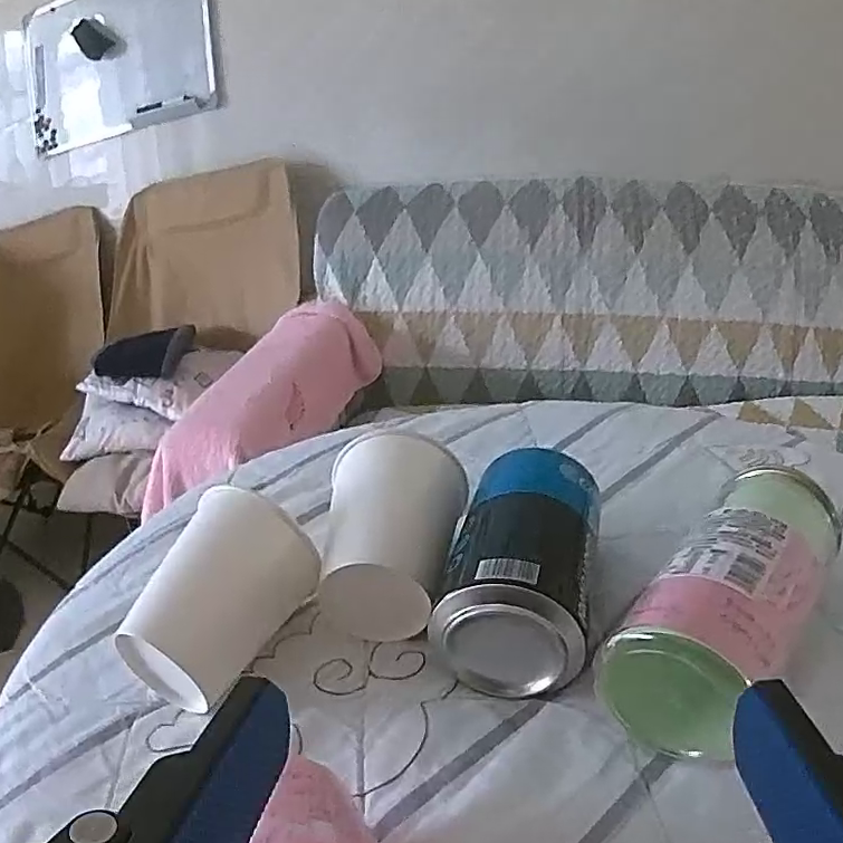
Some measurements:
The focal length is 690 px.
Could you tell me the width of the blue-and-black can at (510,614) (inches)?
2.3in
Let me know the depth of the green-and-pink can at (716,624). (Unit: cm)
22.9cm
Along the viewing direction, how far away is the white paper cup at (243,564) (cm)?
28.6cm
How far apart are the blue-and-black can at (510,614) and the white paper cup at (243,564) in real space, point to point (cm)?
12.1cm
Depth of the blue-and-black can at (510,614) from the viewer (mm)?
260mm
